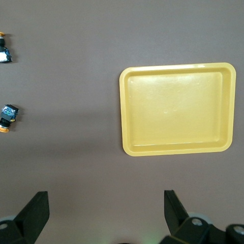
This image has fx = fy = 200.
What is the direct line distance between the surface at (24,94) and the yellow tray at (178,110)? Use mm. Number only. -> 468
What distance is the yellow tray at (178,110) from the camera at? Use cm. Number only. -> 60.3
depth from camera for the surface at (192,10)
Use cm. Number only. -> 54.9
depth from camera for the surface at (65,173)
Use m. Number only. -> 0.637
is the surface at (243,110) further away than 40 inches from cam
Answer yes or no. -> No
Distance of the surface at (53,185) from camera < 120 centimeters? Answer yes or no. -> Yes
